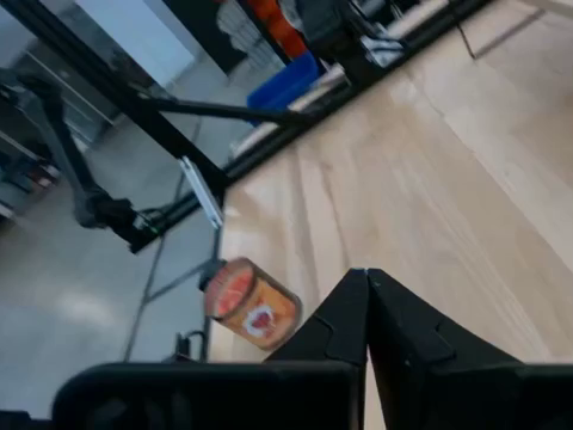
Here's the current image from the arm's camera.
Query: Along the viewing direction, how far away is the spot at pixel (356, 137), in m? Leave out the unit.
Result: 0.633
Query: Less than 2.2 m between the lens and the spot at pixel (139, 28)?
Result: No.
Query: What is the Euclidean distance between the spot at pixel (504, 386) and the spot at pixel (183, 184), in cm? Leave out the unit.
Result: 332.3
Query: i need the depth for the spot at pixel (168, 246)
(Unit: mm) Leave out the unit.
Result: 3052
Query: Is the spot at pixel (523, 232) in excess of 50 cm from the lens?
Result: No.
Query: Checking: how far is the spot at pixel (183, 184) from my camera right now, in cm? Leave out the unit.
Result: 323.5
